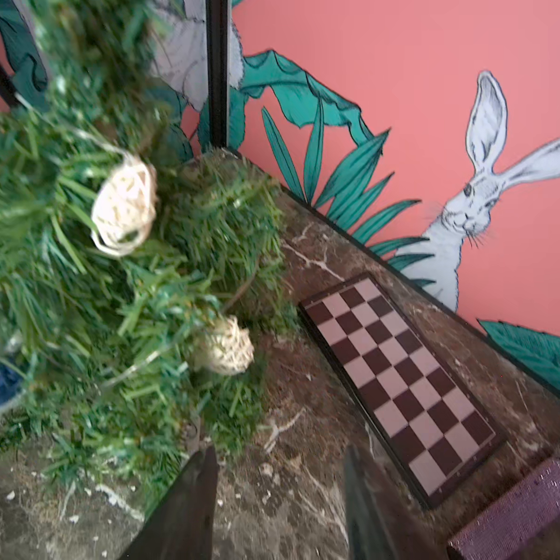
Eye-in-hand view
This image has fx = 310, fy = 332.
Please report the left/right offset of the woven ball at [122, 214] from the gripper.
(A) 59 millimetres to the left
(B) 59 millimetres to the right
A
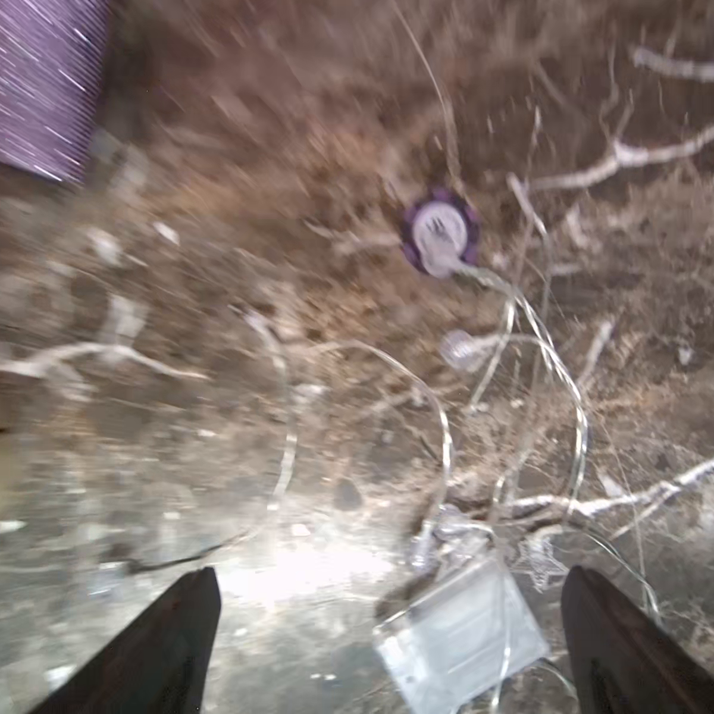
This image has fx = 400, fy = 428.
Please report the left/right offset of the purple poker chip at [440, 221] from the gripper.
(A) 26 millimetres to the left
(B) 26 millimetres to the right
B
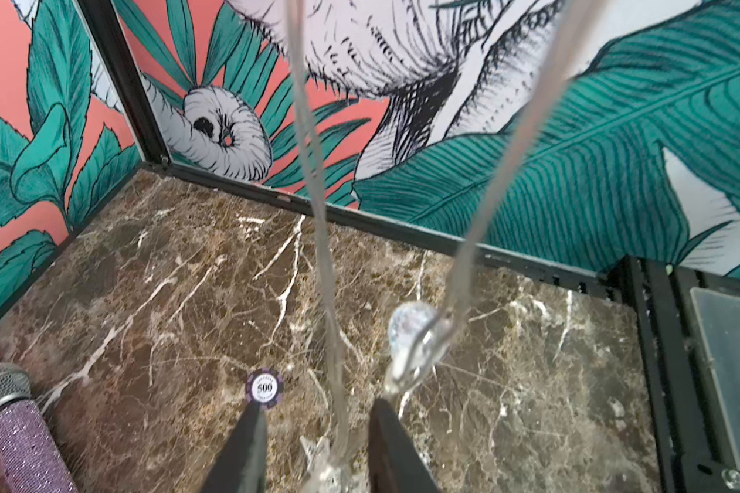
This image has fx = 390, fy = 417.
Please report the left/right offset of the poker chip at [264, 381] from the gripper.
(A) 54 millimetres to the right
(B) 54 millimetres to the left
B
